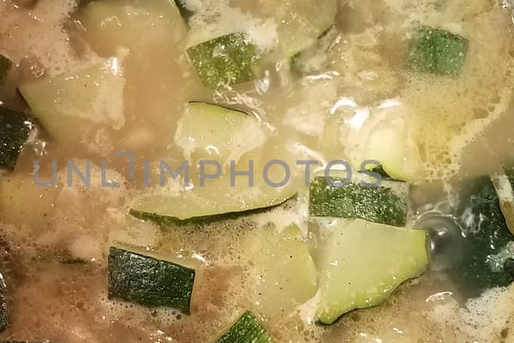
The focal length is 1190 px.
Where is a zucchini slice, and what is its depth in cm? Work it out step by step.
Position in the image: (210, 203)
Endpoints: (130, 211), (295, 193)
Apparent size = √((295 − 130)² + (211 − 193)²) = 166 px
Physical size ≈ 4.5 cm
Depth = focal length × physical size ÷ apparent size = 1190 × 4.5 ÷ 166 = 32.3 cm
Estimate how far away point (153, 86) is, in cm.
33.4
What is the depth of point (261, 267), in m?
0.316
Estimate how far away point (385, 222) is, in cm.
31.9
